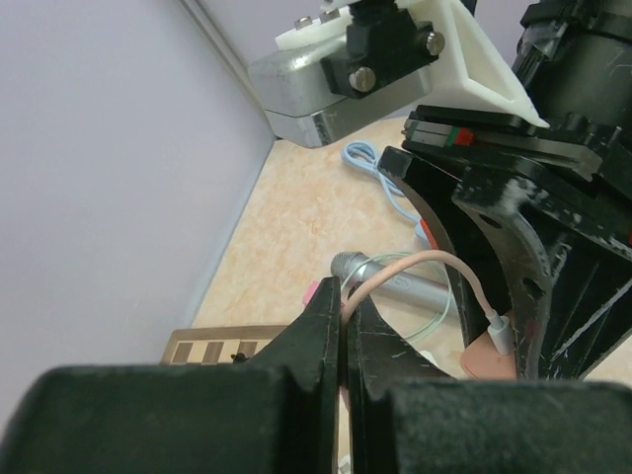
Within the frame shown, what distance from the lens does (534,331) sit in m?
0.146

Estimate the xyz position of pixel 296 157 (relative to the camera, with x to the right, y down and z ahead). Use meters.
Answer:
(-0.036, -0.154, 0.832)

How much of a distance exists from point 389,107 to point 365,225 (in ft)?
1.763

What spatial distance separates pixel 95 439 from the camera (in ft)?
0.104

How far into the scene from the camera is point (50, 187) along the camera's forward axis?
555 millimetres

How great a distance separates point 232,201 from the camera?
82.0 cm

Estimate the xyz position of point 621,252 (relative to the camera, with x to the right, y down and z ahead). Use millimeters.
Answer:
(100, 5, 132)

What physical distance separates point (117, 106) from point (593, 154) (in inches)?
25.94

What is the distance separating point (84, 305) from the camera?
1.912ft

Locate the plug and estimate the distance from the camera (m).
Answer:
(501, 333), 0.171 m

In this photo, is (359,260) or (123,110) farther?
(123,110)

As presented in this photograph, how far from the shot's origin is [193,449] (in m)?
0.031

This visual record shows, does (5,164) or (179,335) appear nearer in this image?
(5,164)

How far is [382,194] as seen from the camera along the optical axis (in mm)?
662

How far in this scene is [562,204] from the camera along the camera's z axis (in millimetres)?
115

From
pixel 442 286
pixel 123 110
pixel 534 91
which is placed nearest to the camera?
pixel 534 91

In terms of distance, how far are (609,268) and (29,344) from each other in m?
0.599

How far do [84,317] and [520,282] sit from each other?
58.7cm

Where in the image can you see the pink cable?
[412,259]
